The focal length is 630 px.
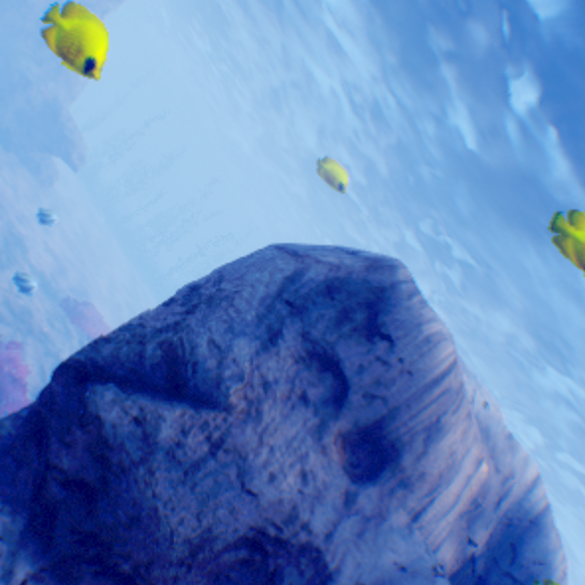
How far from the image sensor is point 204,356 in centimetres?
484

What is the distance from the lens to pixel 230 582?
15.8 feet

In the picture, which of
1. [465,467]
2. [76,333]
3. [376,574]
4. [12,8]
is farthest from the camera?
[12,8]

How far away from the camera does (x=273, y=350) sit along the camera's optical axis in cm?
519

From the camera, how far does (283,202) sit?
190 feet

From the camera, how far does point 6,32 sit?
1013 inches

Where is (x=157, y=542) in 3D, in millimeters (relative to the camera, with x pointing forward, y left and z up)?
(4617, 1010, -1804)

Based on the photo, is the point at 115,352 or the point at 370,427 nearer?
the point at 115,352

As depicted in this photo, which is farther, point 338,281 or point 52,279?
point 52,279

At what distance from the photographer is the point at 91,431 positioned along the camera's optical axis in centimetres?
452

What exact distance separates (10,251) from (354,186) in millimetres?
18842

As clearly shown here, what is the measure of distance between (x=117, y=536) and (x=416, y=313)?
2955mm

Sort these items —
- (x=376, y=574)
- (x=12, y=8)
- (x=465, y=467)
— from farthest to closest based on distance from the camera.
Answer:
(x=12, y=8), (x=465, y=467), (x=376, y=574)

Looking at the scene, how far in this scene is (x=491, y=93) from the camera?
51.7 ft

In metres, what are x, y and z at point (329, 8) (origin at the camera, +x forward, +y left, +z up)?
(20.94, -1.12, 9.51)

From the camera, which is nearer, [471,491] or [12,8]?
[471,491]

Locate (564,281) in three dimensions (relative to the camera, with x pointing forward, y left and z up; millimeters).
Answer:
(18811, -7362, 385)

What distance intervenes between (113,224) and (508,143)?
33.1 meters

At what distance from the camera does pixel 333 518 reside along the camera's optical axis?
5179mm

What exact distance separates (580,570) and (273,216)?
4363 centimetres

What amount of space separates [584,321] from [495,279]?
4.39 meters

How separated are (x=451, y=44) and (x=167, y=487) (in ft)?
47.0

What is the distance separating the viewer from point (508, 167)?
1732 centimetres
